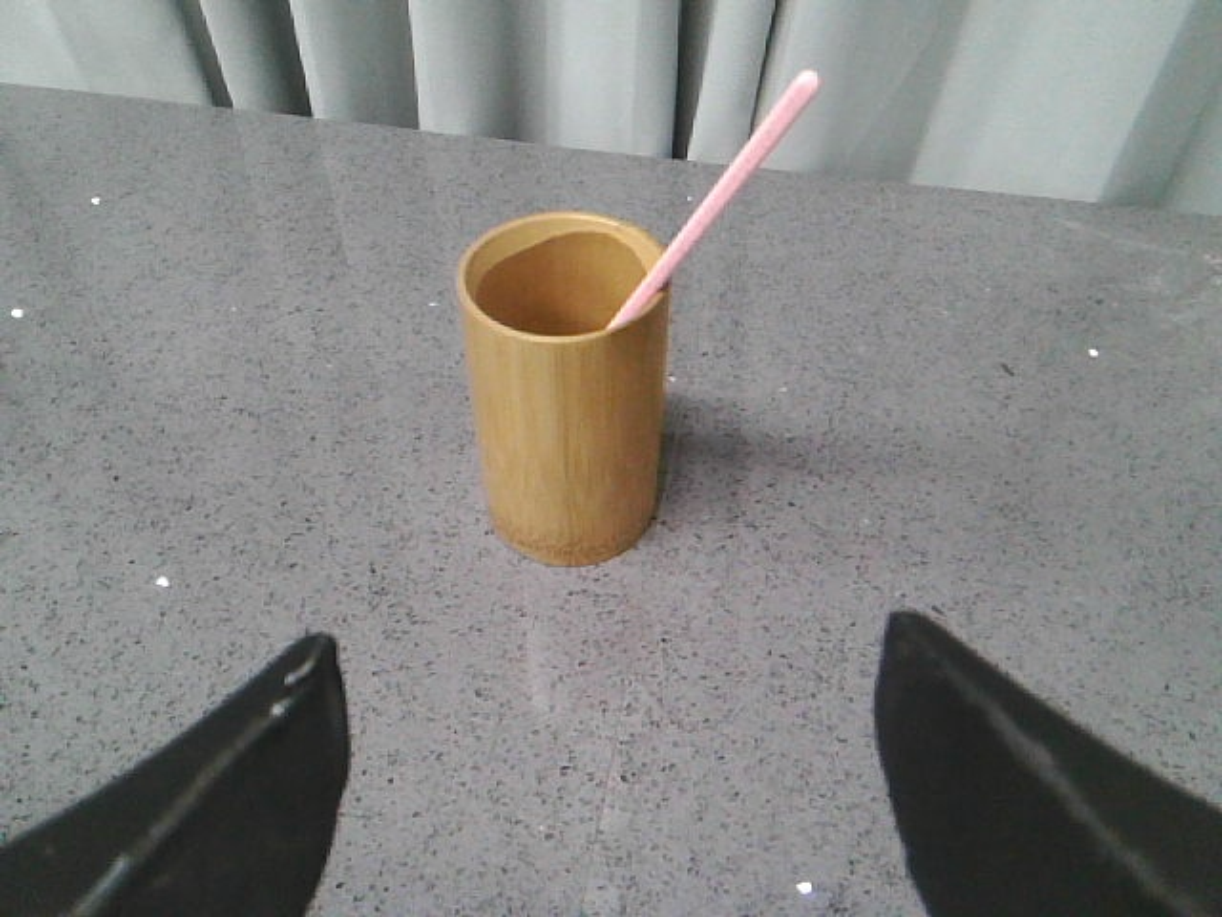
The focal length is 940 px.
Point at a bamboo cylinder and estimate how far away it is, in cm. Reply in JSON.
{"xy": [566, 392], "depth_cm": 33.3}
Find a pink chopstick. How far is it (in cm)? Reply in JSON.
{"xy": [804, 86], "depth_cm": 27.5}
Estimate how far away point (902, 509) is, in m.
0.44
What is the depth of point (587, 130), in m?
0.69
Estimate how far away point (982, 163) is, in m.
0.66
